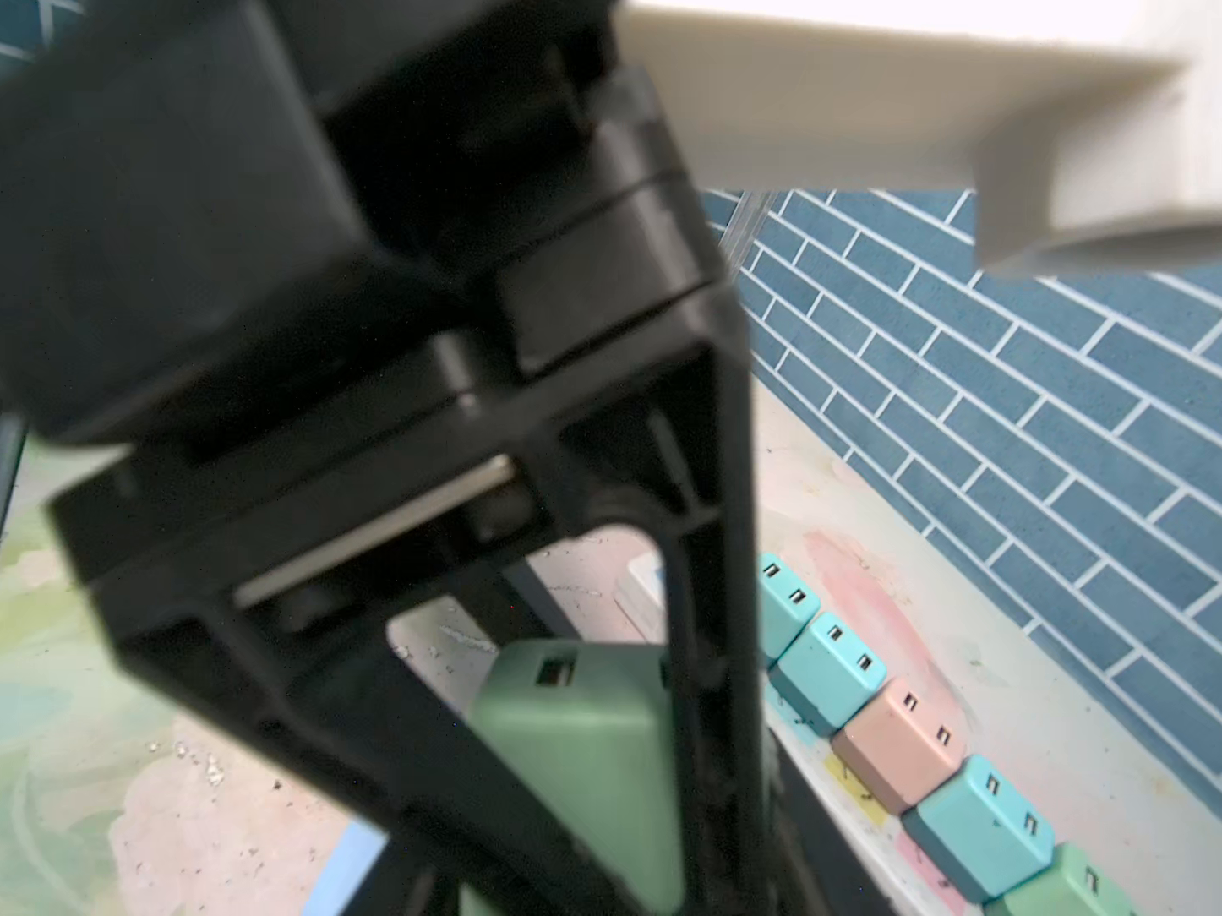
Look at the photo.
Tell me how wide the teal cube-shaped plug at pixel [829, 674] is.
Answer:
Around 2.0 inches
